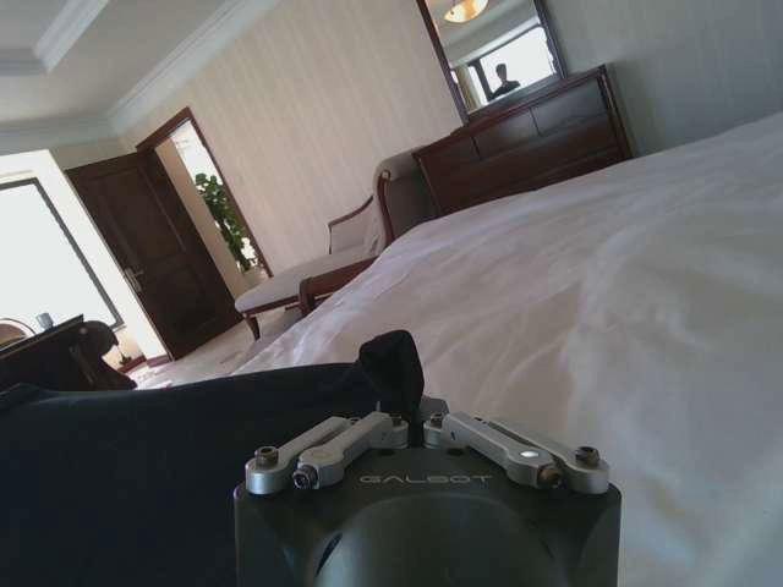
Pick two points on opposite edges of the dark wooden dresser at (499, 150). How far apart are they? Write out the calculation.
True span ≈ 112.2 cm
Edge pixels: (424, 176), (618, 111)
Span in pixels = sqrt((618 - 424)^2 + (176 - 111)^2) = 205 px
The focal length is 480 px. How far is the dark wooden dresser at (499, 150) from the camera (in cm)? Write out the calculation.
Distance from the camera = focal length * true span / span in pixels = 480 * 112.2 / 205 = 262.7 cm
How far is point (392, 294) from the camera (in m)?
0.861
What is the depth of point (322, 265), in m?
3.577
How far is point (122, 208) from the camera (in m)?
4.566
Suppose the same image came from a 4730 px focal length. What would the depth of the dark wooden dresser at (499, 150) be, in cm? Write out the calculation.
Distance from the camera = focal length * true span / span in pixels = 4730 * 112.2 / 205 = 2588.8 cm
